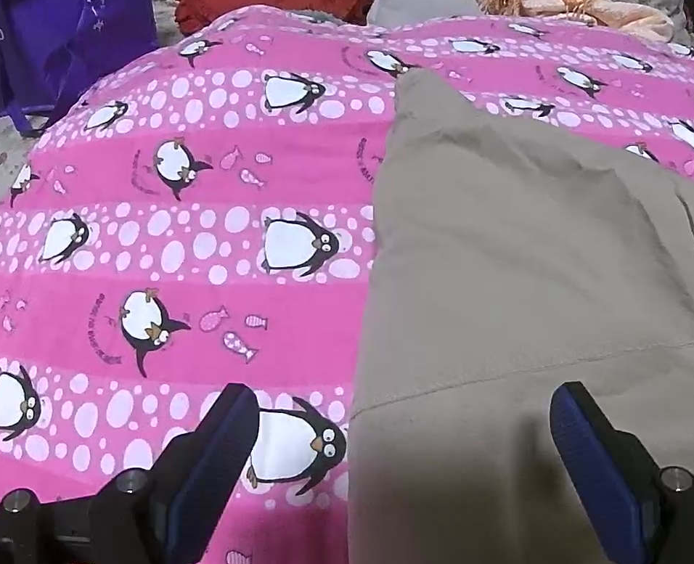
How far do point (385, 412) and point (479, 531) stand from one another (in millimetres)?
57

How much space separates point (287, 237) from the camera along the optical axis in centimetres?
30.0

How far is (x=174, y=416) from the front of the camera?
0.23 meters

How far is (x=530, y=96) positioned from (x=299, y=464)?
1.137 ft

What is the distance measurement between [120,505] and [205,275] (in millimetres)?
228

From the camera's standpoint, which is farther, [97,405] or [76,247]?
[76,247]

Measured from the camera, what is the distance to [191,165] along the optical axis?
33.7 cm

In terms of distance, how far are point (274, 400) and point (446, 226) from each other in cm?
12.7

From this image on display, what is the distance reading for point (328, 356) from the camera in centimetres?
24.9

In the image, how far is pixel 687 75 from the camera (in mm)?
385

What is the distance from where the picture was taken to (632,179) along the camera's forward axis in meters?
0.18

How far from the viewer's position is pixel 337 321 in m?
0.26

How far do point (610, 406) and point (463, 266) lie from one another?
0.295ft

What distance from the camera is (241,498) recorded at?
20.0 cm

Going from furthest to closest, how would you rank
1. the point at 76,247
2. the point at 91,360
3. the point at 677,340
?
1. the point at 76,247
2. the point at 91,360
3. the point at 677,340

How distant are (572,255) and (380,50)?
31.7cm

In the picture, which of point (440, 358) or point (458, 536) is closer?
point (458, 536)

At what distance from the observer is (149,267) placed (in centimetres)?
28.8

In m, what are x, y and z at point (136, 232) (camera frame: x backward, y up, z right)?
(-0.303, 0.035, -0.156)

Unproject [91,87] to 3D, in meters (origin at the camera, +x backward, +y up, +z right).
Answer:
(-0.510, 0.264, -0.366)

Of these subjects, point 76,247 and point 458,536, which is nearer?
point 458,536

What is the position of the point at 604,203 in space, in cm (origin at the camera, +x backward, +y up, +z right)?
(-18.7, 3.8, 12.3)

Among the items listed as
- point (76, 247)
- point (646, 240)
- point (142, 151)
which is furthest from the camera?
point (142, 151)
